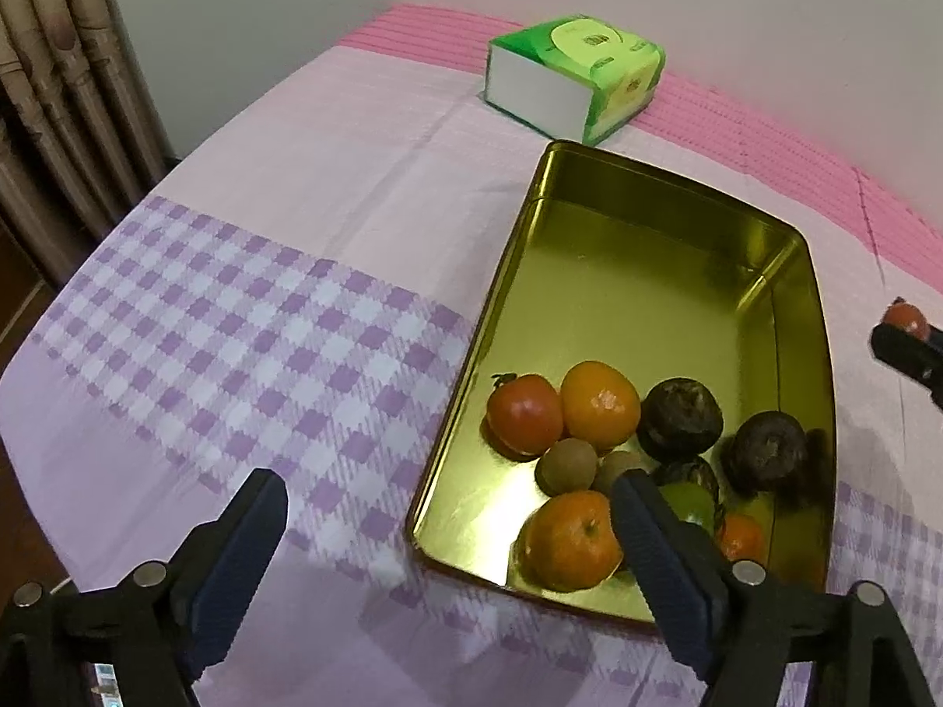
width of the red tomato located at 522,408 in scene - 3.2 cm
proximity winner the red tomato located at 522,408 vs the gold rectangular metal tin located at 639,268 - the red tomato
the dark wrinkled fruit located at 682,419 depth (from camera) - 19.9 cm
